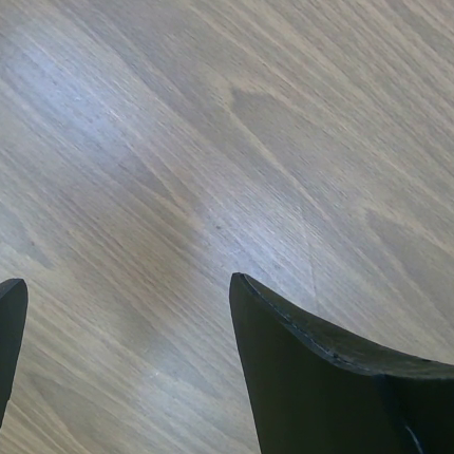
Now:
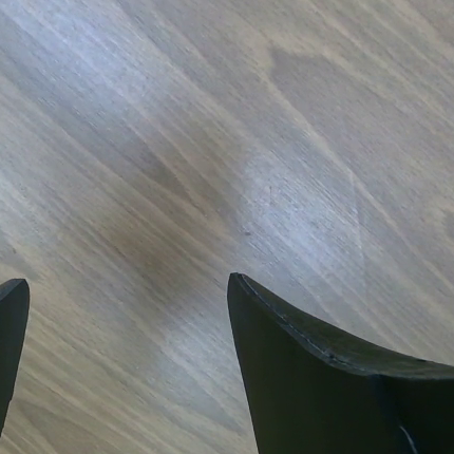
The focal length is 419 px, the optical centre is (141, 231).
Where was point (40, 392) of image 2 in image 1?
[49, 365]
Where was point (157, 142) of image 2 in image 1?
[148, 156]
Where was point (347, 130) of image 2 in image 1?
[290, 147]
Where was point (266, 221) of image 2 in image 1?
[232, 217]
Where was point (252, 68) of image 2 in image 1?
[218, 102]
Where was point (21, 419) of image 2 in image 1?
[32, 392]
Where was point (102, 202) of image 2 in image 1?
[105, 203]
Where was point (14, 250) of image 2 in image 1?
[32, 243]
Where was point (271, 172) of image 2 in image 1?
[235, 179]
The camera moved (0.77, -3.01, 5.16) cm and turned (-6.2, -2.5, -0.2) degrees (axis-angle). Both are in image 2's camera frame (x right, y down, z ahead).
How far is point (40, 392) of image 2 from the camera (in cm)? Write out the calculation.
Same point in image 1: (49, 365)
Lens distortion: small
With the camera's turn undone = (49, 365) rotated by (6.2, 2.5, 0.2) degrees = (70, 315)
Parallax in y = 315 − 392 = -77 px
Pixels from centre = 315 − 231 = 84 px
Depth = (focal length × move down − pixels from centre × move ahead) / parallax = (419 × (-3.01) − 84 × 5.16) / (-77) = (-1261.19 − 433.44) / (-77) = -1694.63 / (-77) = 22.0 cm
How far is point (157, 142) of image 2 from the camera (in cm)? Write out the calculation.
Same point in image 1: (148, 156)
Lens distortion: small
With the camera's turn undone = (148, 156) rotated by (6.2, 2.5, 0.2) degrees = (167, 108)
Parallax in y = 108 − 142 = -34 px
Pixels from centre = 108 − 231 = -123 px
Depth = (focal length × move down − pixels from centre × move ahead) / parallax = (419 × (-3.01) − (-123) × 5.16) / (-34) = (-1261.19 − (-634.68)) / (-34) = -626.51 / (-34) = 18.4 cm
